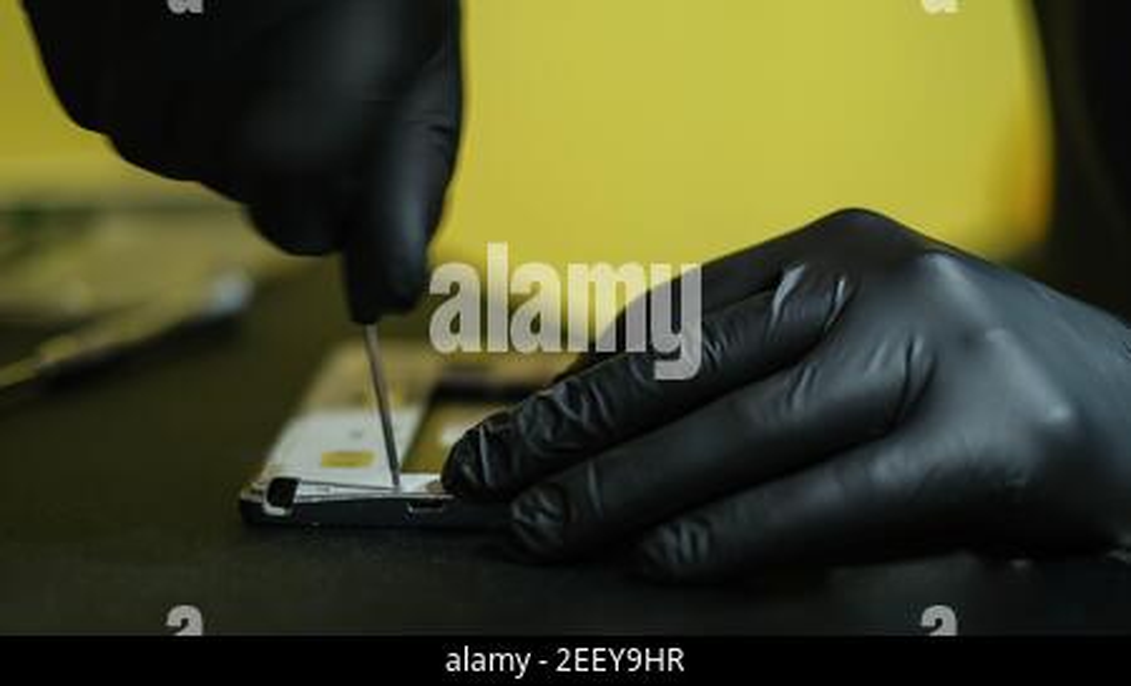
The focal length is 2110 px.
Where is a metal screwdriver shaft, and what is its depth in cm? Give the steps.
Position in the image: (383, 400)
Edges: (368, 325), (398, 488)
Span in the image = sqrt((398 - 368)**2 + (488 - 325)**2) = 166 px
Actual span ~ 3.9 cm
Depth = focal length * actual span / span in the image = 2110 * 3.9 / 166 = 49.6 cm
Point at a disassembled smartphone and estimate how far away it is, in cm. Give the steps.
Position in the image: (420, 428)
Edges: (242, 513), (564, 355)
Span in the image = sqrt((564 - 242)**2 + (513 - 355)**2) = 359 px
Actual span ~ 8.9 cm
Depth = focal length * actual span / span in the image = 2110 * 8.9 / 359 = 52.3 cm
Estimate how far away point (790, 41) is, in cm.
74.6
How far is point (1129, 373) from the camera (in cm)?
49.3
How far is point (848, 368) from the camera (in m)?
0.453
